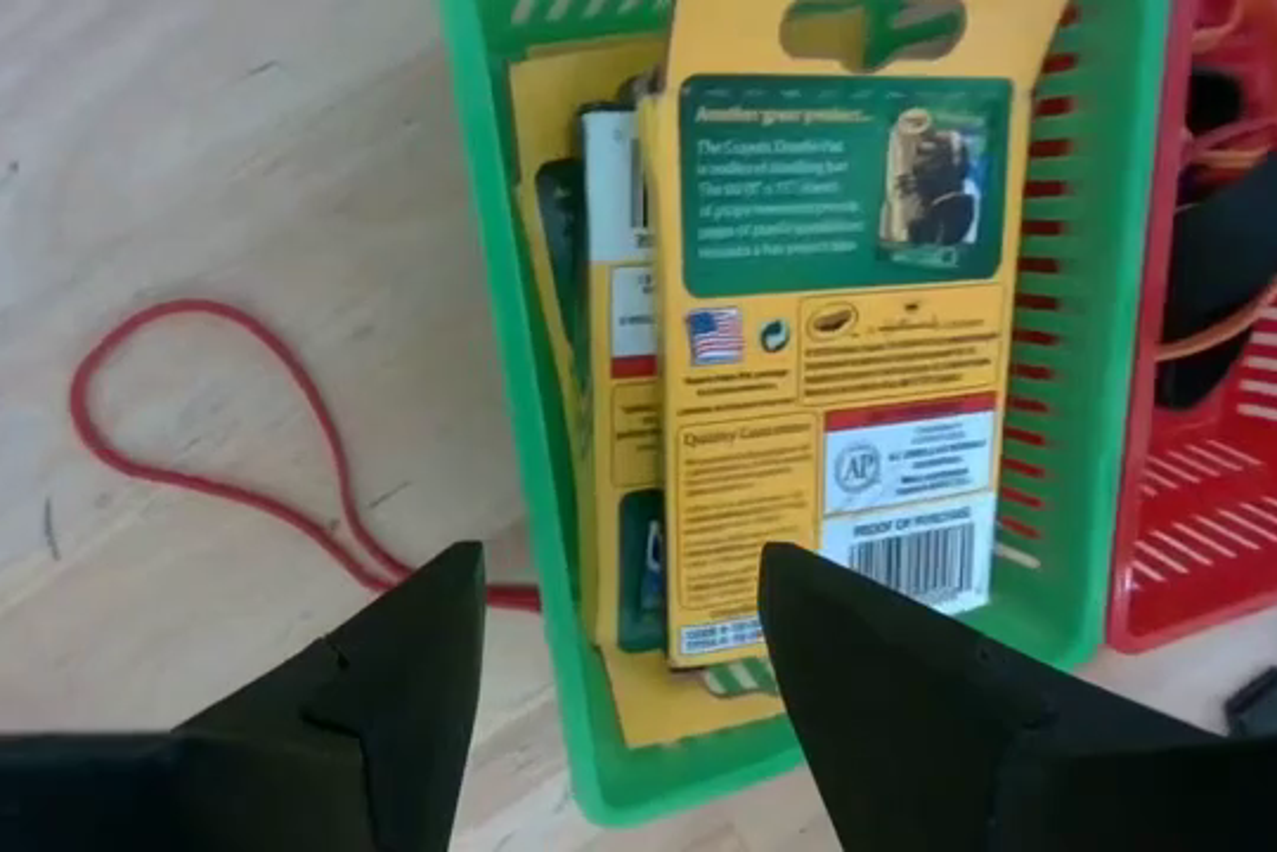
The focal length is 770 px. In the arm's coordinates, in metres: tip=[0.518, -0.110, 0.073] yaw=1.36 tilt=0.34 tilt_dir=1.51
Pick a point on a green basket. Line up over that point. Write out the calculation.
Green basket: at (1098, 91)
Spot straight below the gripper: (503, 436)
Error right in the image: about 0.088 m
Error up in the image: about 0.068 m
Image right, in the arm's axes = (cos(yaw), sin(yaw)) = (cos(1.36), sin(1.36)) = (0.209, 0.978)
Image up, in the arm's axes = (-sin(yaw), cos(yaw)) = (-0.978, 0.209)
Move = error right * image right + error up * image up = 0.088 * (0.209, 0.978) + 0.068 * (-0.978, 0.209) = (-0.048, 0.100) m
Target = tip + move = (0.518, -0.110) + (-0.048, 0.100) = (0.470, -0.010) m
Distance to move = sqrt((-0.048)^2 + 0.100^2) = 0.111 m
Lined up to begin with (within 0.02 m)? 0.111 >= 0.02, so no
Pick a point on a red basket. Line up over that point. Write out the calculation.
Red basket: at (1207, 552)
Spot straight below the gripper: (503, 436)
Error right in the image: about 0.158 m
Error up in the image: about -0.030 m
Image right, in the arm's axes = (cos(yaw), sin(yaw)) = (cos(1.36), sin(1.36)) = (0.209, 0.978)
Image up, in the arm's axes = (-sin(yaw), cos(yaw)) = (-0.978, 0.209)
Move = error right * image right + error up * image up = 0.158 * (0.209, 0.978) + (-0.030) * (-0.978, 0.209) = (0.062, 0.148) m
Target = tip + move = (0.518, -0.110) + (0.062, 0.148) = (0.580, 0.038) m
Distance to move = sqrt(0.062^2 + 0.148^2) = 0.160 m
Lined up to begin with (within 0.02 m)? 0.160 >= 0.02, so no
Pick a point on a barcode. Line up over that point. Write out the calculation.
Barcode: at (918, 564)
Spot straight below the gripper: (503, 436)
Error right in the image: about 0.063 m
Error up in the image: about -0.014 m
Image right, in the arm's axes = (cos(yaw), sin(yaw)) = (cos(1.36), sin(1.36)) = (0.209, 0.978)
Image up, in the arm's axes = (-sin(yaw), cos(yaw)) = (-0.978, 0.209)
Move = error right * image right + error up * image up = 0.063 * (0.209, 0.978) + (-0.014) * (-0.978, 0.209) = (0.027, 0.059) m
Target = tip + move = (0.518, -0.110) + (0.027, 0.059) = (0.545, -0.051) m
Distance to move = sqrt(0.027^2 + 0.059^2) = 0.065 m
Lined up to begin with (within 0.02 m)? 0.065 >= 0.02, so no
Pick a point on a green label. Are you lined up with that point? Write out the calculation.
Green label: at (840, 166)
Spot straight below the gripper: (503, 436)
Error right in the image: about 0.044 m
Error up in the image: about 0.056 m
Image right, in the arm's axes = (cos(yaw), sin(yaw)) = (cos(1.36), sin(1.36)) = (0.209, 0.978)
Image up, in the arm's axes = (-sin(yaw), cos(yaw)) = (-0.978, 0.209)
Move = error right * image right + error up * image up = 0.044 * (0.209, 0.978) + 0.056 * (-0.978, 0.209) = (-0.046, 0.055) m
Target = tip + move = (0.518, -0.110) + (-0.046, 0.055) = (0.472, -0.055) m
Distance to move = sqrt((-0.046)^2 + 0.055^2) = 0.072 m
Lined up (within 0.02 m)? 0.072 >= 0.02, so no
